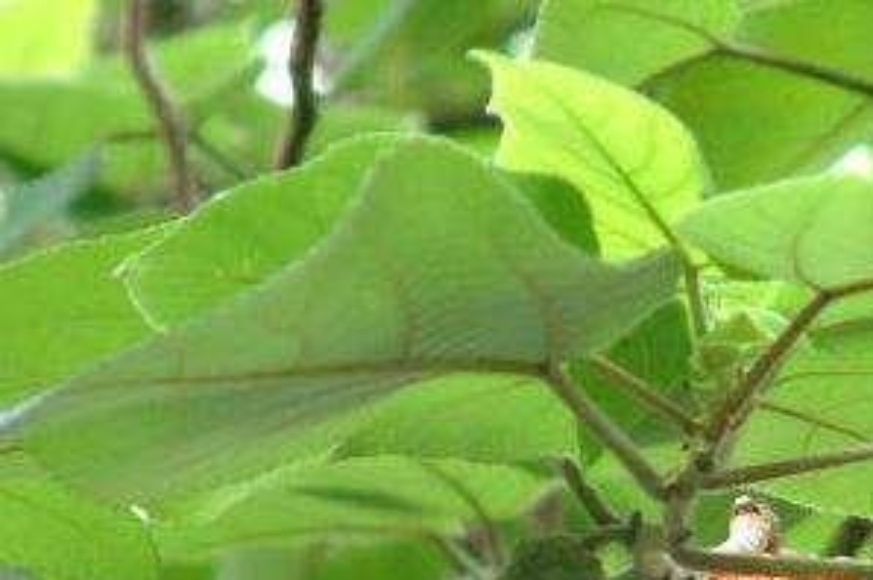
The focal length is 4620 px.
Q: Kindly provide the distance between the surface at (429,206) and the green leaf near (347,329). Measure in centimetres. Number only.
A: 2.2
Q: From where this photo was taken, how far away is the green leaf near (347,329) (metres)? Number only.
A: 0.580
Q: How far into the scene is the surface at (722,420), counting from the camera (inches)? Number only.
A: 24.5
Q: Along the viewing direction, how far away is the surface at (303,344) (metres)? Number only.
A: 0.579
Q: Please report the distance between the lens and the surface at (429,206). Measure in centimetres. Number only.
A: 56.8
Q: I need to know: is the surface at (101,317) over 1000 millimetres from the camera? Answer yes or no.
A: No
